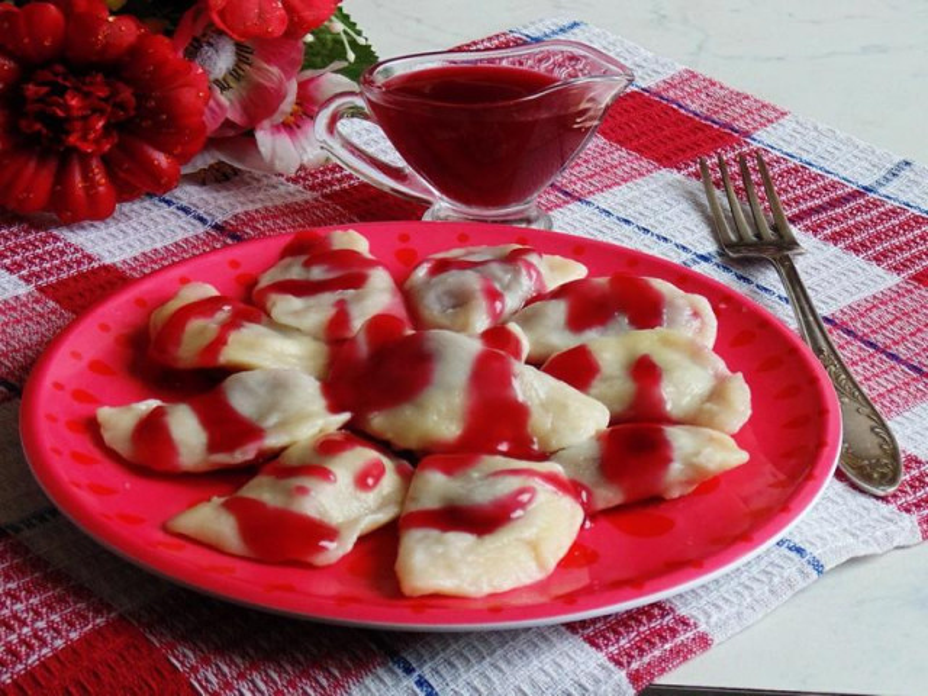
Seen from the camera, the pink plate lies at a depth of 603 mm.
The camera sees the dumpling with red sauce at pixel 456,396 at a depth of 642 mm.
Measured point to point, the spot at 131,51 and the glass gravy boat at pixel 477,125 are 137 mm apart.
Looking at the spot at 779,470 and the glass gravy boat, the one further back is the glass gravy boat.
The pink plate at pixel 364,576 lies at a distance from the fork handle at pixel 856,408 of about 193 mm.
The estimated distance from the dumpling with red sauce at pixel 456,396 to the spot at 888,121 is 410 mm.
